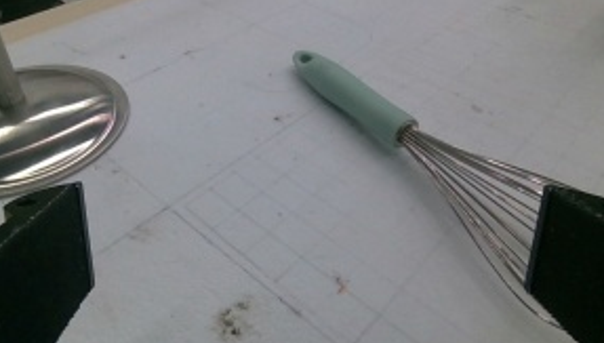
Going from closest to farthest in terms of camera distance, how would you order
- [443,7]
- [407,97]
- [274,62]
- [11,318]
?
[11,318], [407,97], [274,62], [443,7]

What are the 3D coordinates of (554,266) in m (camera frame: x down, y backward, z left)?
(0.018, -0.092, -0.048)

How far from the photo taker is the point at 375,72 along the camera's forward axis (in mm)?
377

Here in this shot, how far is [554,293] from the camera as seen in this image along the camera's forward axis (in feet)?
0.302

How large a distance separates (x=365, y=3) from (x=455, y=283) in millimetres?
333

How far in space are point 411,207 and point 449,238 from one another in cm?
2.8

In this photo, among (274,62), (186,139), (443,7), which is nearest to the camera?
(186,139)

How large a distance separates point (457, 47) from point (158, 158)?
0.924 ft

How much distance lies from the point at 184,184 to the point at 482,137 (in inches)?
7.95

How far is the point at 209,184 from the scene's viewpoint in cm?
27.0

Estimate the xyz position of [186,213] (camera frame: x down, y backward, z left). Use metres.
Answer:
(0.024, -0.252, 0.065)

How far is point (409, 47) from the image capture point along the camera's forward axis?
0.411 m

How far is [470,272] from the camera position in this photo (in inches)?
9.36

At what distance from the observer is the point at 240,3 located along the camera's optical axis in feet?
1.515

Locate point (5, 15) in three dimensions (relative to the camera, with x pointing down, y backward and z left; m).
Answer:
(-0.376, -1.040, 0.714)

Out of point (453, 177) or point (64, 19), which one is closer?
point (453, 177)

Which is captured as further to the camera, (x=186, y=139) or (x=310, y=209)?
(x=186, y=139)

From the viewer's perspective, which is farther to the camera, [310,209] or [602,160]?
[602,160]

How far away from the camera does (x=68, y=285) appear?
0.262 feet

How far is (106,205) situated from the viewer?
0.252 meters

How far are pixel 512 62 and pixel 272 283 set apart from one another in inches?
11.81

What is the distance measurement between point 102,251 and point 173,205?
0.153ft

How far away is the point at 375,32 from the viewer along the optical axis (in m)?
0.429
